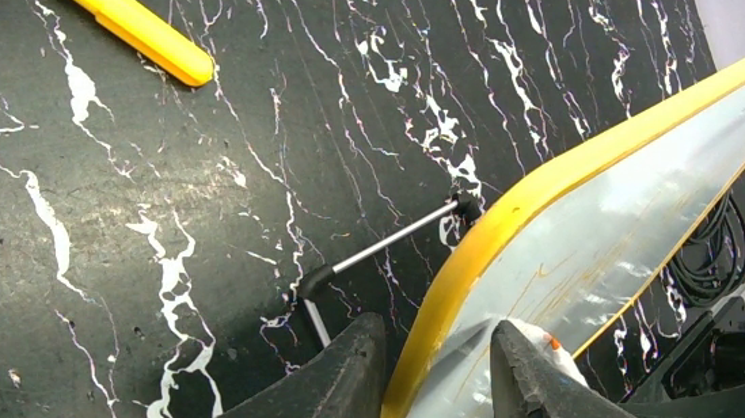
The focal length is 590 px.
[request] By how much should the gripper move forward to bring its tips level with the thin metal rod at (444,211)?
a. 141 mm
b. 311 mm
c. 210 mm
d. 95 mm
[reply] c
